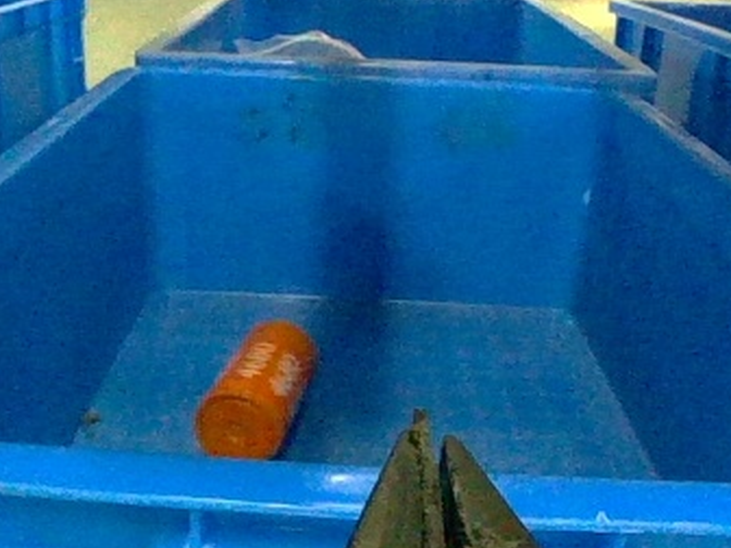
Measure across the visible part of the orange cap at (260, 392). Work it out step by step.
Actual size ≈ 4.5 cm
Edge pixels: (218, 375), (299, 408)
Size in pixels = sqrt((299 - 218)^2 + (408 - 375)^2) = 87 px
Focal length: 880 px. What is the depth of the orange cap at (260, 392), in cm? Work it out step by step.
Depth = focal length * actual size / size in pixels = 880 * 4.5 / 87 = 45.5 cm
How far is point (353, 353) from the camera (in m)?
0.55
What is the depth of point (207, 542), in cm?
17.2
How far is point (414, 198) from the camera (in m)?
0.58
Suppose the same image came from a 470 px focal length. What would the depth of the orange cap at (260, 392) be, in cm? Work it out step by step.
Depth = focal length * actual size / size in pixels = 470 * 4.5 / 87 = 24.3 cm
